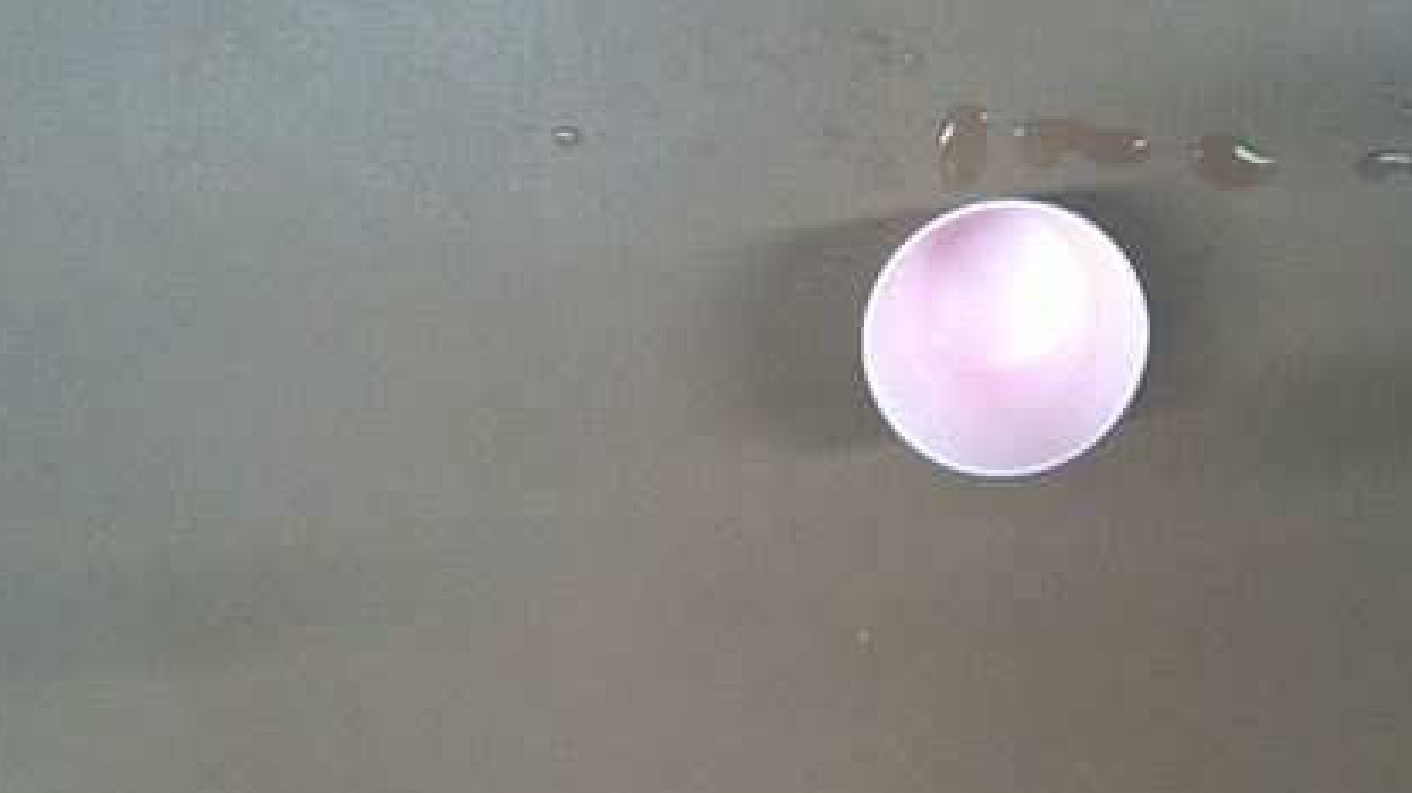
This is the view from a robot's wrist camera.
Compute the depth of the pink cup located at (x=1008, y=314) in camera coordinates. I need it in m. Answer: Close to 0.429 meters.
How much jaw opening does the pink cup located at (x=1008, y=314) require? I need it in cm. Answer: Approximately 8.0 centimeters.
